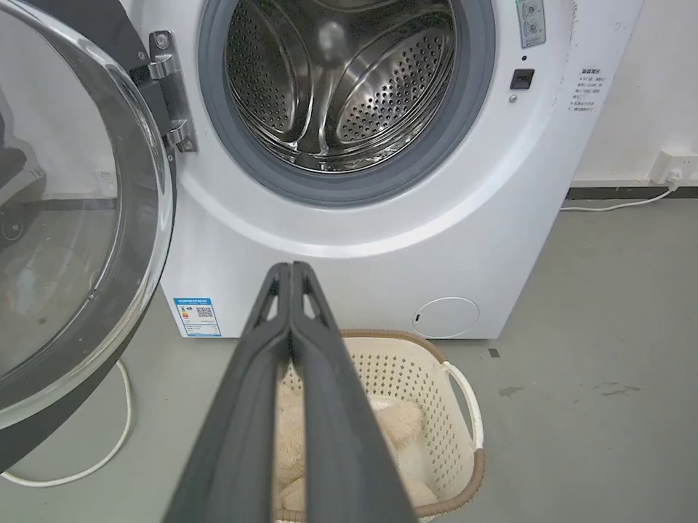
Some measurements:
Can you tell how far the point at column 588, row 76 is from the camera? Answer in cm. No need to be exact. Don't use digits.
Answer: Forty-one centimetres
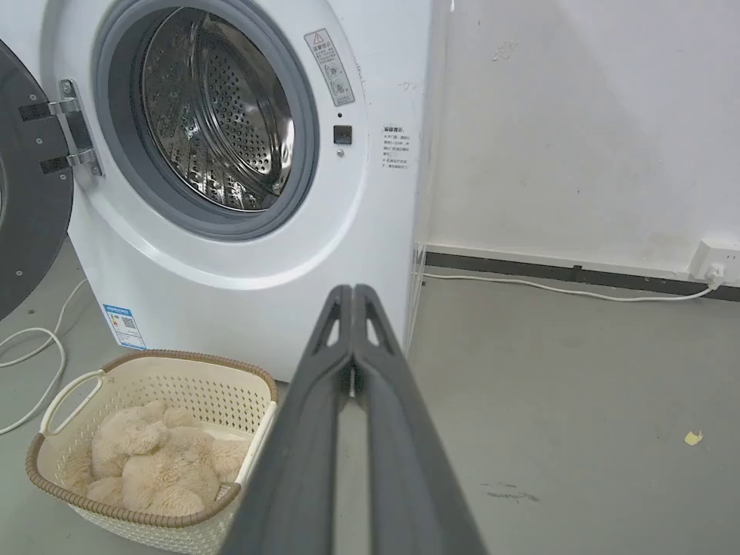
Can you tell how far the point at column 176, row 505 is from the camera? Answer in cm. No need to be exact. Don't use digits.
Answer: Forty-five centimetres
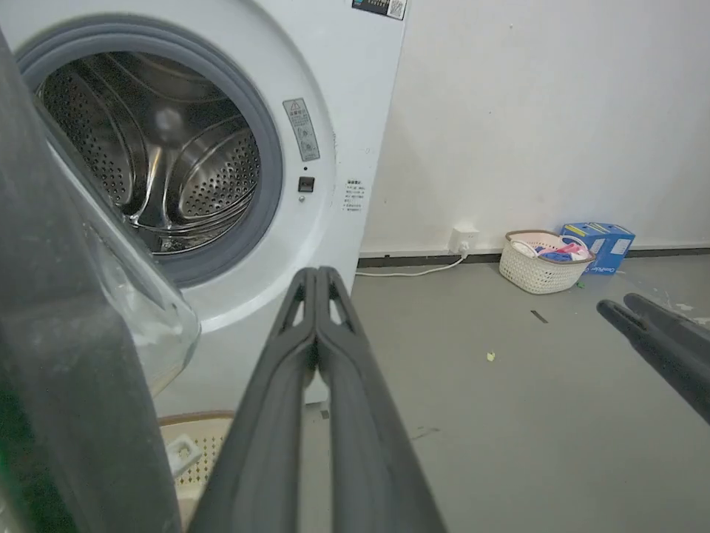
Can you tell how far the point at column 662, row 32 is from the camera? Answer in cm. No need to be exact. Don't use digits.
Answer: One hundred fourteen centimetres
